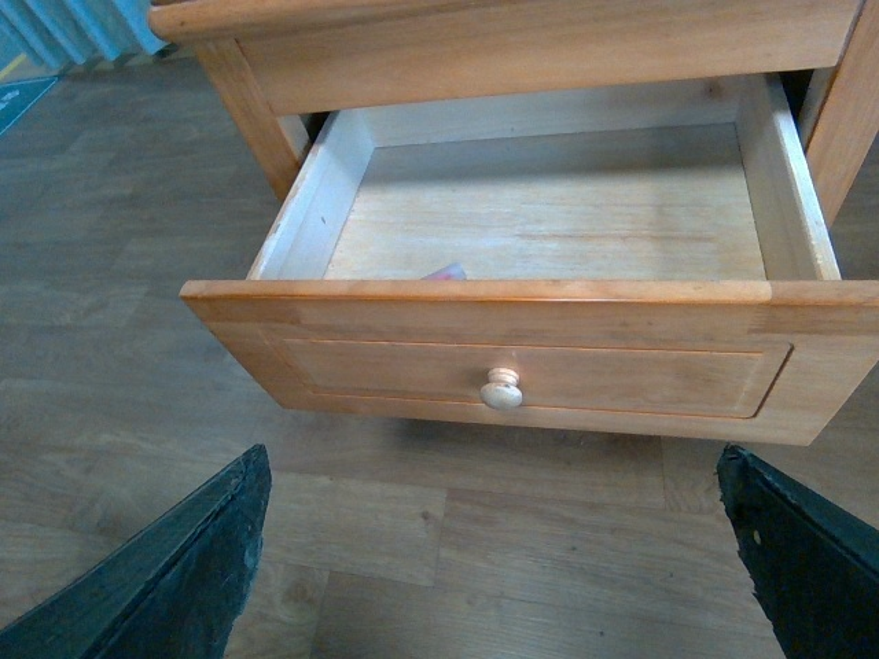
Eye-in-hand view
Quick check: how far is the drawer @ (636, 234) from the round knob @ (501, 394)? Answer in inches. 7.6in
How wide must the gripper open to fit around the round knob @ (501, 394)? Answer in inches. 0.8in
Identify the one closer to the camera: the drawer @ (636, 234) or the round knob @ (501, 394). The round knob
